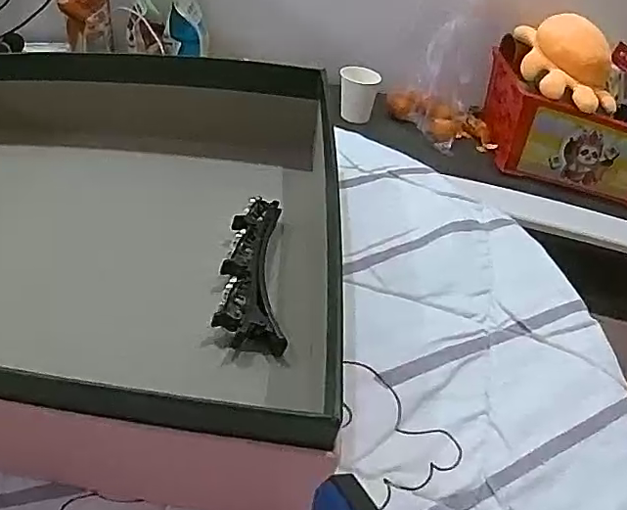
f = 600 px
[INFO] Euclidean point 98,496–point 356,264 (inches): 6.5
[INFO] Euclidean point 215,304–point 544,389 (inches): 6.0
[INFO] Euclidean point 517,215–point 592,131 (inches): 9.0
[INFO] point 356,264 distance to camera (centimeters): 29.6
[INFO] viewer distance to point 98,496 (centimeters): 18.3
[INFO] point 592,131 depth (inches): 38.4
